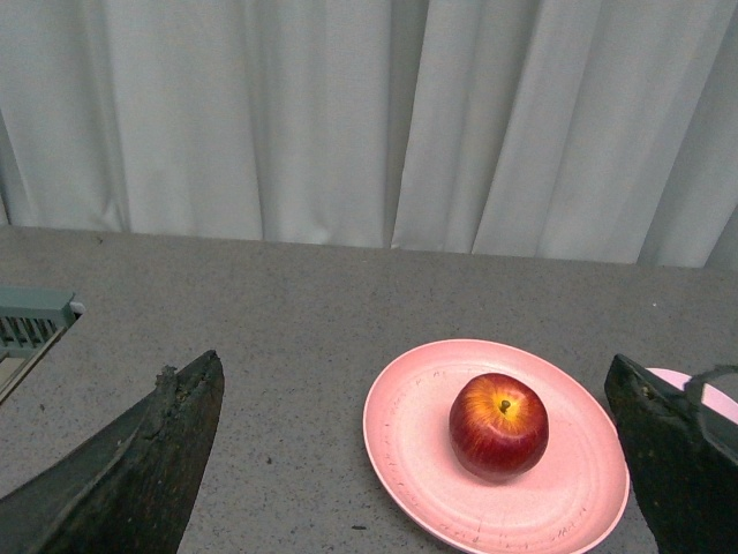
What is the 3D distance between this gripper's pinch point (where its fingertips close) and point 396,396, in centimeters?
35.1

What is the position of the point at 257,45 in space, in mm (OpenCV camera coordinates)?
(-136, -292, 561)

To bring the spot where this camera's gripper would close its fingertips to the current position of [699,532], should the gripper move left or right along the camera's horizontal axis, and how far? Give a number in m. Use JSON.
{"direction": "right", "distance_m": 0.043}

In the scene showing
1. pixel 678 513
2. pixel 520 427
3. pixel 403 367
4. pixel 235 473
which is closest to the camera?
pixel 678 513

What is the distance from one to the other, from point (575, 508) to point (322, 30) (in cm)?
56.0

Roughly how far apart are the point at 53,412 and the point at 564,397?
48.5cm

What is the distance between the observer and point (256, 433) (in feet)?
1.35

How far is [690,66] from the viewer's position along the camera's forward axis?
569 millimetres

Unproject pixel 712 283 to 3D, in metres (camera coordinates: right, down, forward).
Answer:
(0.524, -0.001, 0.694)

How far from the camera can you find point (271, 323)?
543 mm

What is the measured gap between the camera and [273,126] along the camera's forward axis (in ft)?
2.01

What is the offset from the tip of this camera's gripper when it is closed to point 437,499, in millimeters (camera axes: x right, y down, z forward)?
(45, 153, 263)

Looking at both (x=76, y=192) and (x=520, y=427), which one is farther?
(x=76, y=192)

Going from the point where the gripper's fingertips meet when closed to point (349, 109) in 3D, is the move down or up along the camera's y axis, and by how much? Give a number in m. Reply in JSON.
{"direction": "up", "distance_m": 0.244}

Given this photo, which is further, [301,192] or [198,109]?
[301,192]

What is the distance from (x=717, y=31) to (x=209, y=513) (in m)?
0.75

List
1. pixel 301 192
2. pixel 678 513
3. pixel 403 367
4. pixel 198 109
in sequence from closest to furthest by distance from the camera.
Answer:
pixel 678 513 → pixel 403 367 → pixel 198 109 → pixel 301 192

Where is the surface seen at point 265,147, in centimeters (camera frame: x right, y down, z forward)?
(-14.1, -18.8, 63.1)

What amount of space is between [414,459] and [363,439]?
0.164ft

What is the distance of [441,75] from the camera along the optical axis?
1.850 feet

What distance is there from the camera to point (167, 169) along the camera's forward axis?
64.3 cm

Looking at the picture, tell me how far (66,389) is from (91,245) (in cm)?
29.2

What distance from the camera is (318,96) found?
23.10 inches

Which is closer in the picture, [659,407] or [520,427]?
[659,407]

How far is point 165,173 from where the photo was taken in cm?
64.6

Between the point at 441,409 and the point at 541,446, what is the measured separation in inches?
4.39

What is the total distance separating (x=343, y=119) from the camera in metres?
0.60
